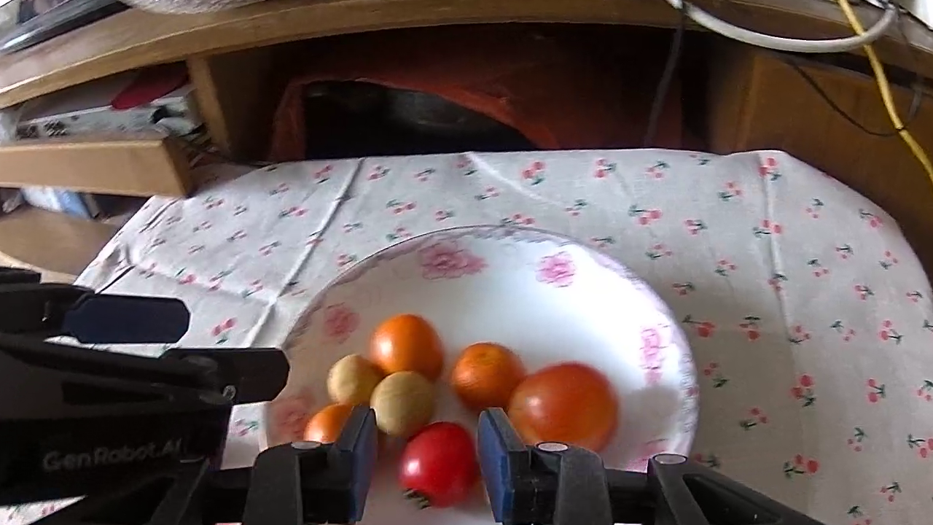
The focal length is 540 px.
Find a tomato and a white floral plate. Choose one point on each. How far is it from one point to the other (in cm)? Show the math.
Tomato: pixel (439, 461), depth ~ 19.7 cm
White floral plate: pixel (536, 292), depth ~ 27.1 cm
Offset in the image plane ~ 8.1 cm
Depth offset = 27.1 - 19.7 = 7.4 cm
Total distance = sqrt(offset in the image plane**2 + depth offset**2) = sqrt(8.1**2 + 7.4**2) = 11.0 cm
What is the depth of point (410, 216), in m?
0.352
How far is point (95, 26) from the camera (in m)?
0.477
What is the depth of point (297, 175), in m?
0.405
